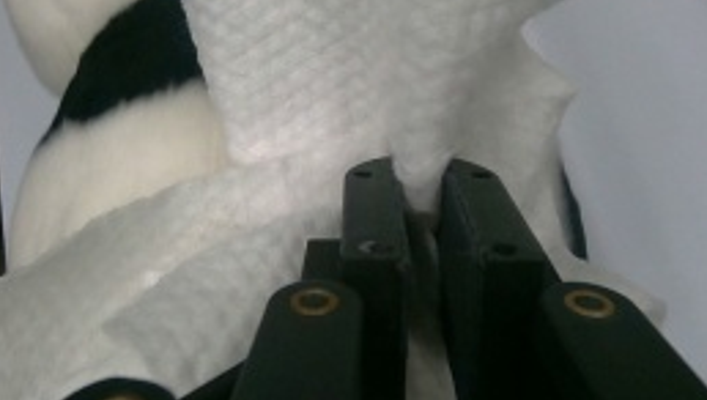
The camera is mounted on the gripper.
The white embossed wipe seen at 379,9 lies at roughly 9.3 centimetres from the camera.
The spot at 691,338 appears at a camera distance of 22.0 centimetres.
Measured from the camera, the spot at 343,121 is 10.6 centimetres away.
